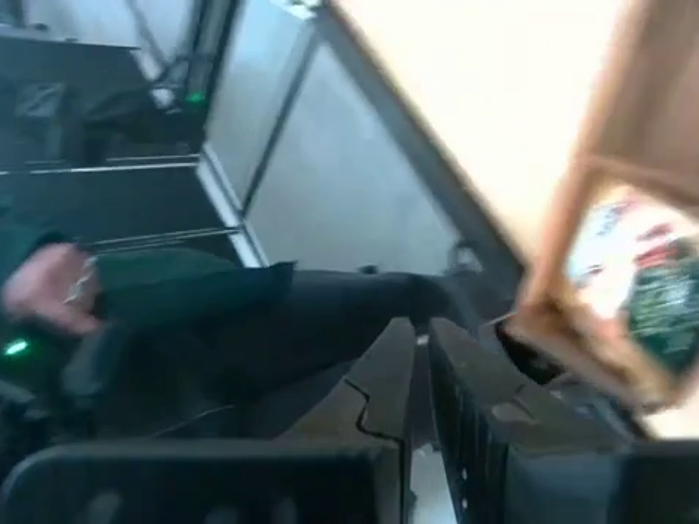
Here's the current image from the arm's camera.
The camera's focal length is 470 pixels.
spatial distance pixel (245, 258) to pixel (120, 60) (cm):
143.2
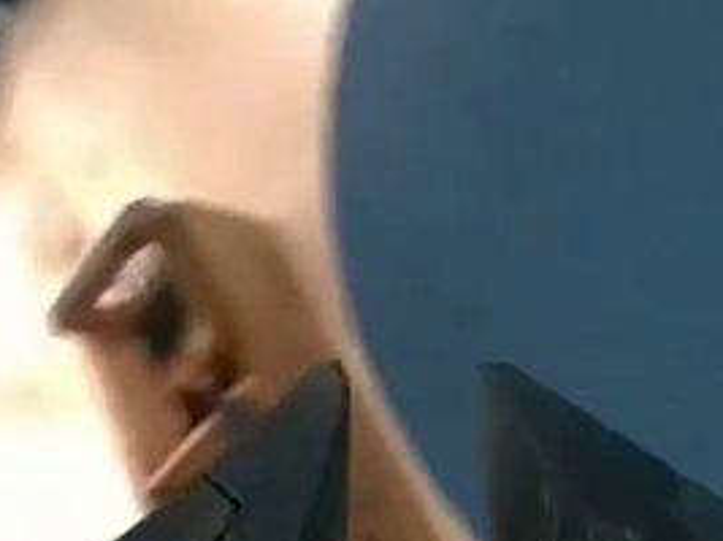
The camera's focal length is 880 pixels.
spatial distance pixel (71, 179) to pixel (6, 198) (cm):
7.4
